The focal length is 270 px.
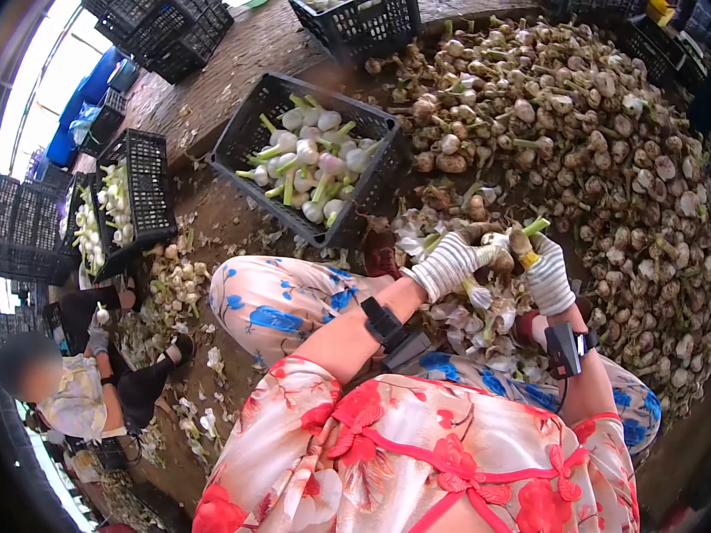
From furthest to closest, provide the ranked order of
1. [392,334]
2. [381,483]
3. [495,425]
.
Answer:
[392,334]
[495,425]
[381,483]

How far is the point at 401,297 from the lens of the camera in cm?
32.8

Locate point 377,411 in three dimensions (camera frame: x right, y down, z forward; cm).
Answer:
(1.7, 12.3, 20.8)

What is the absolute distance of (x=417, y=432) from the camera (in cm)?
18.2

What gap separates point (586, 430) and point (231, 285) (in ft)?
1.628

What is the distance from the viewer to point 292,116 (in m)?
0.629

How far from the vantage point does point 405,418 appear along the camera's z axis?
0.200 m

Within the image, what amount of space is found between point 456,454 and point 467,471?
1.9 centimetres

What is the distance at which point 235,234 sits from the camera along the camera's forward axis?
82.5 centimetres

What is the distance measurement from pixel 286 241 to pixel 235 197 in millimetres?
263

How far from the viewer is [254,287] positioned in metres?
0.344

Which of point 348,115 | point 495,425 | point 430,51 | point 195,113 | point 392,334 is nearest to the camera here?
point 495,425

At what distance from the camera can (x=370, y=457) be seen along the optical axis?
0.553 feet

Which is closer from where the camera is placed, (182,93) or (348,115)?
(348,115)

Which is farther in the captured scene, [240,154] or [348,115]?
[240,154]

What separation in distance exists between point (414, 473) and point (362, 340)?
0.185 m

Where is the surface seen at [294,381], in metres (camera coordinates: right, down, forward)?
(-0.066, 0.123, 0.269)

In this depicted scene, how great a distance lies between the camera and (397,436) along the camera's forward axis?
18.4 centimetres

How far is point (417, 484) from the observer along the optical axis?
0.465 ft

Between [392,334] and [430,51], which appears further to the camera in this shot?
[430,51]

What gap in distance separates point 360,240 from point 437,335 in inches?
11.74

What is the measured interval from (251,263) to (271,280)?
3.6 centimetres

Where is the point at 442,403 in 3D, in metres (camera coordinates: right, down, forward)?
(0.076, 0.125, 0.217)
